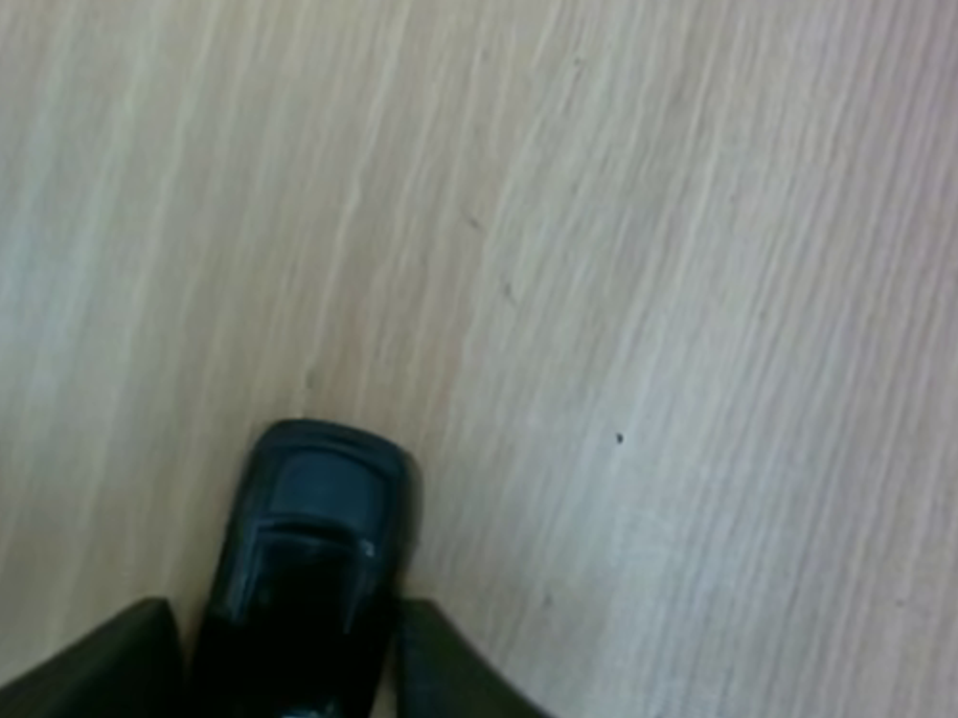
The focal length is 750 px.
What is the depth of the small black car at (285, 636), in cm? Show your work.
True size ≈ 2.7 cm
Endpoints: (204, 614), (381, 662)
Size in pixels = √((381 − 204)² + (662 − 614)²) = 183 px
Depth = focal length × true size ÷ size in pixels = 750 × 2.7 ÷ 183 = 11.1 cm
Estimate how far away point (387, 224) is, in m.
0.125
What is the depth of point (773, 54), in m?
0.126
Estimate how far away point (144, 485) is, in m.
0.125
